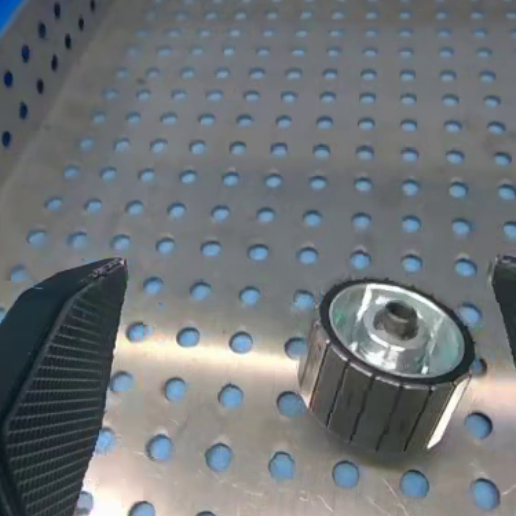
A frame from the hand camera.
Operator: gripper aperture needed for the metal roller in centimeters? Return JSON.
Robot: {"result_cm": 4.5}
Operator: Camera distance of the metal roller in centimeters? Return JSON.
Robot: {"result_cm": 15.1}
